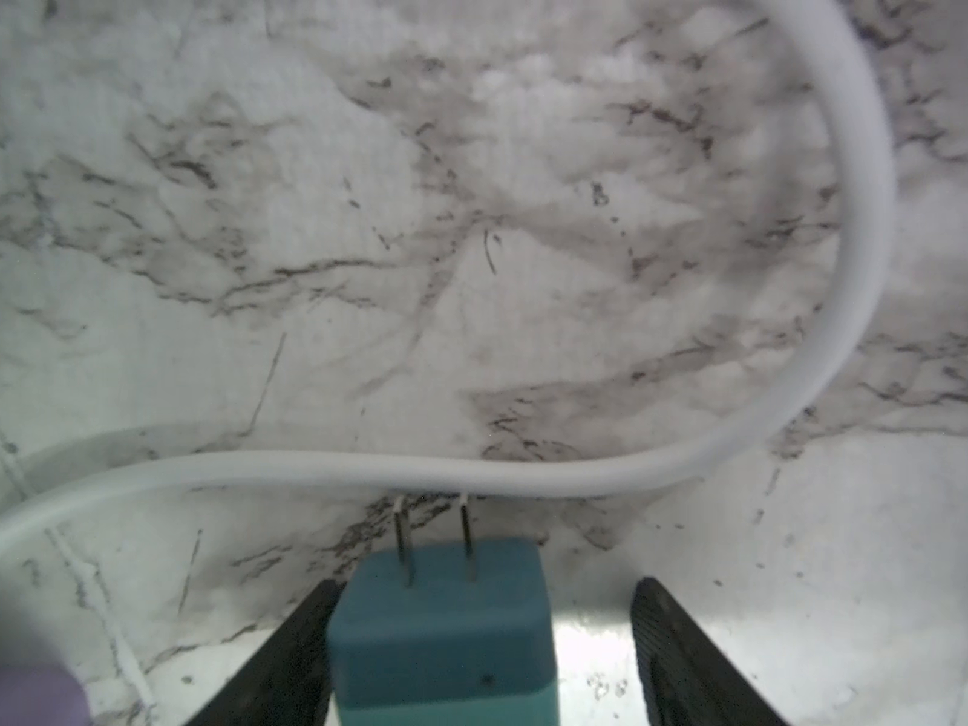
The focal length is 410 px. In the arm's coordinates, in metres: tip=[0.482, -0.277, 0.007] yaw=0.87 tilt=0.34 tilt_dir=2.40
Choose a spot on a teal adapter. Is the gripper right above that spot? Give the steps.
Teal adapter: pixel (441, 635)
Spot straight below the gripper: (479, 599)
Offset right in the image ≈ -0.006 m
Offset up in the image ≈ 0.013 m, ignoring height (the point only appears below the landing spot because of the viewpoint)
Image right, in the arm's axes = (cos(yaw), sin(yaw)) = (cos(0.87), sin(0.87)) = (0.645, 0.764)
Image up, in the arm's axes = (-sin(yaw), cos(yaw)) = (-0.764, 0.645)
Move = offset right × image right + offset up × image up = -0.006 × (0.645, 0.764) + 0.013 × (-0.764, 0.645) = (-0.014, 0.004) m
Target = tip + move = (0.482, -0.277) + (-0.014, 0.004) = (0.468, -0.273) m
Length of the move = √((-0.014)² + 0.004²) = 0.015 m
Lined up (within 0.02 m)? 0.015 < 0.02, so yes
